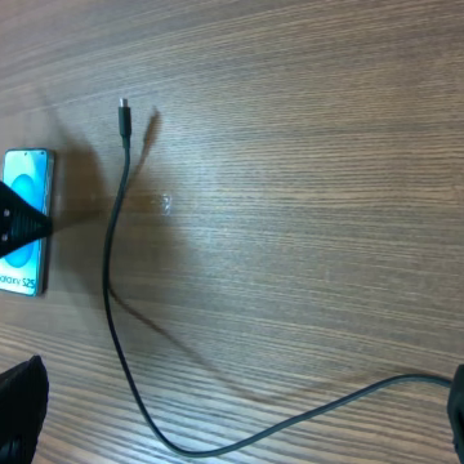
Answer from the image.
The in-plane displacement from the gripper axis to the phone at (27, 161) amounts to 22.3 cm to the left and 3.8 cm down.
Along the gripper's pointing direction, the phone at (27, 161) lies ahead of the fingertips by 33.3 cm.
